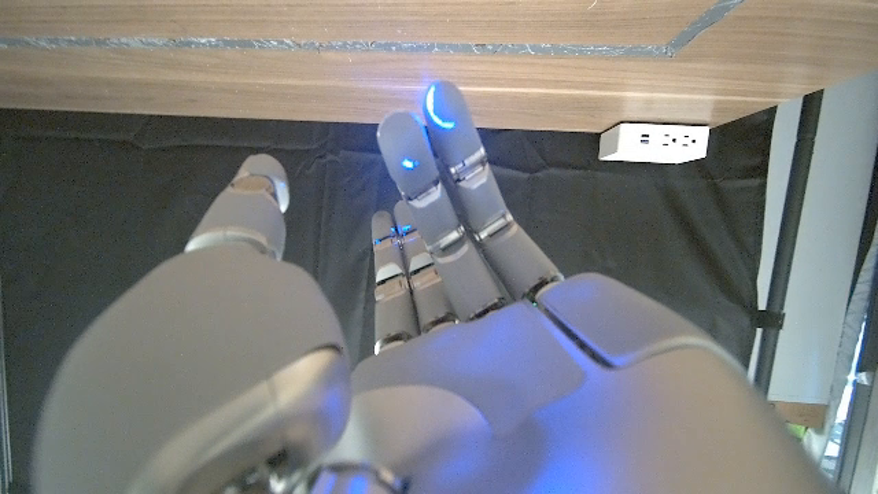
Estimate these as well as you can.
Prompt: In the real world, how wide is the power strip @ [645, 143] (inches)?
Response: 2.5 in

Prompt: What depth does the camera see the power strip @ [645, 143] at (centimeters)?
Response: 48.9 cm

